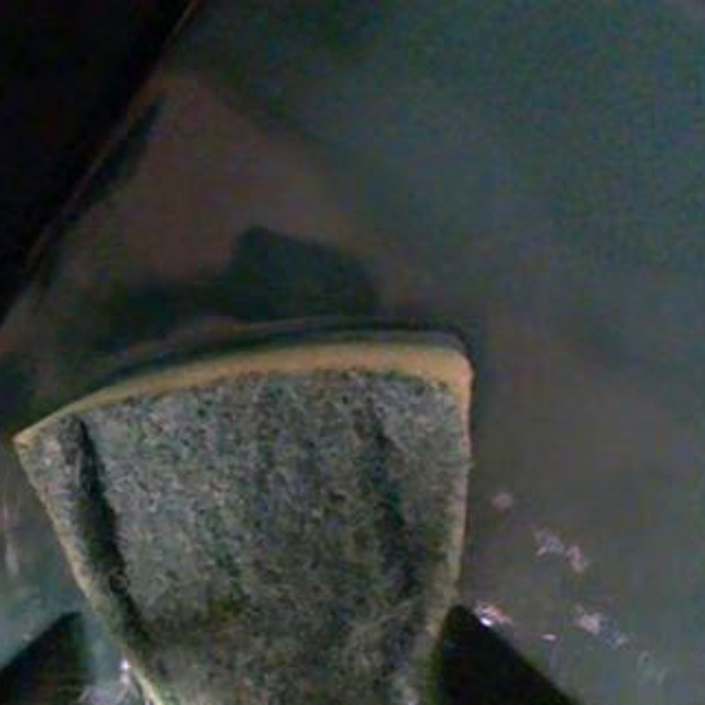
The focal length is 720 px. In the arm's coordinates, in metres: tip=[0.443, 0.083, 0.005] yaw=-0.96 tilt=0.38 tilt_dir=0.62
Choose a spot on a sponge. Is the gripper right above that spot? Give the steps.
Sponge: at (251, 475)
Going straight down, the gripper lands at: (262, 649)
Gap right in the picture ~ -0.001 m
Gap up in the picture ~ 0.025 m
Picture right, in the arm's axes = (cos(yaw), sin(yaw)) = (cos(-0.96), sin(-0.96)) = (0.574, -0.819)
Picture up, in the arm's axes = (-sin(yaw), cos(yaw)) = (0.819, 0.574)
Move = gap right * picture right + gap up * picture up = -0.001 * (0.574, -0.819) + 0.025 * (0.819, 0.574) = (0.020, 0.015) m
New position = tip + move = (0.443, 0.083) + (0.020, 0.015) = (0.463, 0.098) m
Length of the move = sqrt(0.020**2 + 0.015**2) = 0.025 m
Lined up (within 0.02 m)? 0.025 >= 0.02, so no
